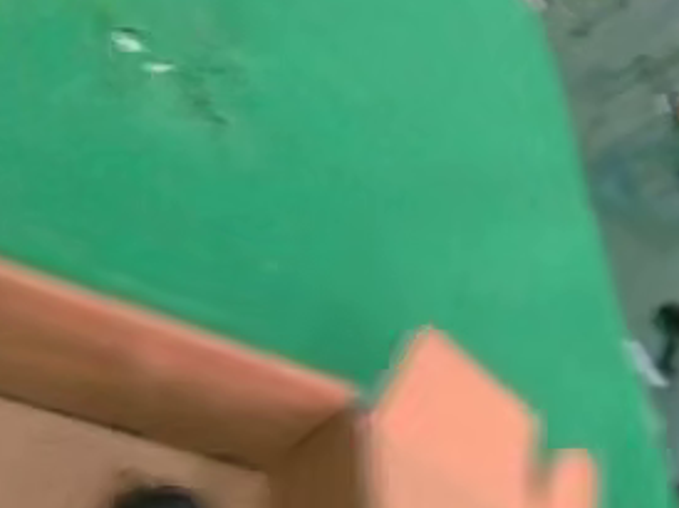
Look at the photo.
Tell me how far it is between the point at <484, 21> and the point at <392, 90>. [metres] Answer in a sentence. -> The distance of the point at <484, 21> from the point at <392, 90> is about 0.186 metres.
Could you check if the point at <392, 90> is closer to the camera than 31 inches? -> Yep
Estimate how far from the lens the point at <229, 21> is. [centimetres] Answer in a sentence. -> The point at <229, 21> is at a depth of 50.8 centimetres.
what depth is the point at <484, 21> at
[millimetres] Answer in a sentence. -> The estimated depth of the point at <484, 21> from the camera is 750 millimetres.
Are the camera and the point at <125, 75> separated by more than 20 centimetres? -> Yep
